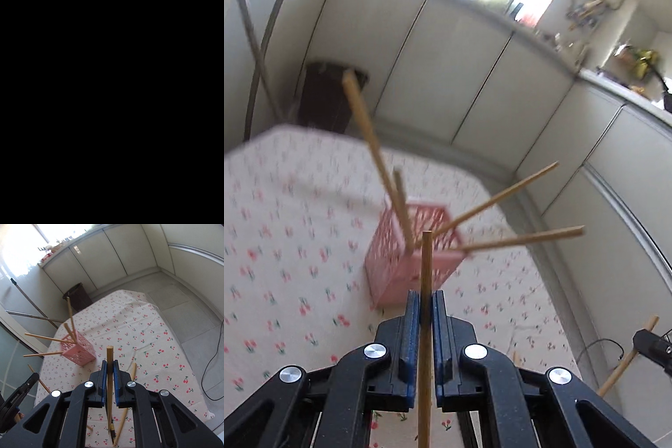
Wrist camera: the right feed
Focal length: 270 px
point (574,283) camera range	92.3 cm.
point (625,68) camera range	124.3 cm.
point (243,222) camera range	26.4 cm.
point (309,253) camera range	28.7 cm.
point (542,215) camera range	118.8 cm.
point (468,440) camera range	20.4 cm.
